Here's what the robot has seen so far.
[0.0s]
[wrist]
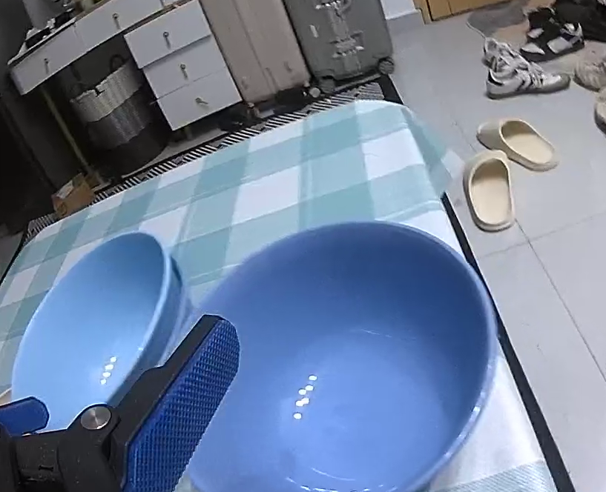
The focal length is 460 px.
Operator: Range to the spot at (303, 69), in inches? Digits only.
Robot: 75.5
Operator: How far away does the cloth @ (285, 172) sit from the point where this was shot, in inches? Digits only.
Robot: 22.7
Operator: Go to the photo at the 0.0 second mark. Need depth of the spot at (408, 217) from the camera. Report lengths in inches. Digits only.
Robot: 16.5
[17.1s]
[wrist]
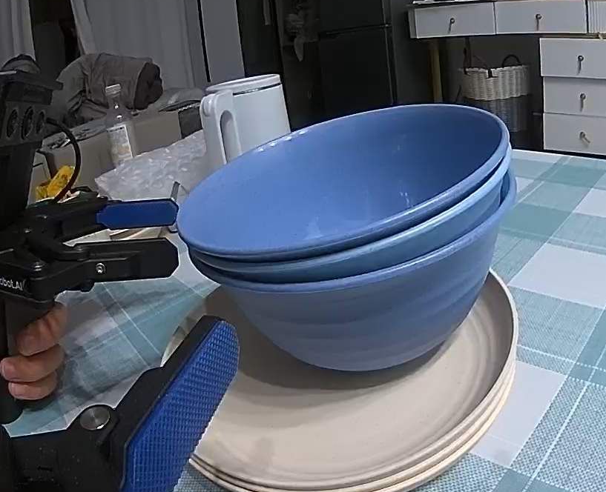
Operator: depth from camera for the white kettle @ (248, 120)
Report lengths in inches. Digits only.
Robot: 30.7
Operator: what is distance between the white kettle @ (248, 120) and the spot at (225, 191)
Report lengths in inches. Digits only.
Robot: 20.5
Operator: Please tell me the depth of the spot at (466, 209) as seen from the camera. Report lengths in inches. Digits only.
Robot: 6.8
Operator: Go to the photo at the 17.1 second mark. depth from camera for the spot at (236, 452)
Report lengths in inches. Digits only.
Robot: 9.2
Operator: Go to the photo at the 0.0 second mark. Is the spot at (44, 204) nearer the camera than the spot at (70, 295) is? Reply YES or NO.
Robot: NO
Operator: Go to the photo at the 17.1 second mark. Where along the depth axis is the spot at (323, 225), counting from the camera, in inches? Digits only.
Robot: 12.9
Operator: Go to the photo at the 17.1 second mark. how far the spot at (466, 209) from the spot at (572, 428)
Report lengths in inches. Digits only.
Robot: 5.8
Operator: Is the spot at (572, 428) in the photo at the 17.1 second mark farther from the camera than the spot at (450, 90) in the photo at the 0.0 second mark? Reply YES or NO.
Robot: NO
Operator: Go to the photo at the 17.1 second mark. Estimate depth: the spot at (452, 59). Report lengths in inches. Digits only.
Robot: 89.2
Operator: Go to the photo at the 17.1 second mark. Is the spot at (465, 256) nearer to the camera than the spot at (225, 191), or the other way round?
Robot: spot at (465, 256)
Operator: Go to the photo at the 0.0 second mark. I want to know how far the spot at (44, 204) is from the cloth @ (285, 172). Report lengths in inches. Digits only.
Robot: 91.8
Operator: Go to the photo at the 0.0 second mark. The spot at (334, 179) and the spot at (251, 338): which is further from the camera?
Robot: spot at (334, 179)
